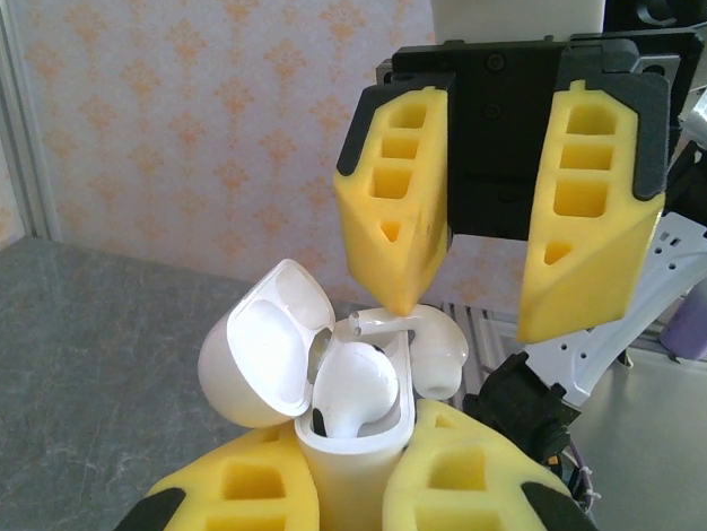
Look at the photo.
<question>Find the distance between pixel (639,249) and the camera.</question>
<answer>9.5 centimeters</answer>
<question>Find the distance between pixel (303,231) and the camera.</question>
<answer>74.4 centimeters</answer>
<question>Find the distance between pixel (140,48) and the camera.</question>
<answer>62.2 centimeters</answer>
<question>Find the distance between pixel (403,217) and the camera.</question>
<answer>10.6 centimeters</answer>
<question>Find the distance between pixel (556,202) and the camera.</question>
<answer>10.2 centimeters</answer>
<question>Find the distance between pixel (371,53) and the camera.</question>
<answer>59.9 centimeters</answer>
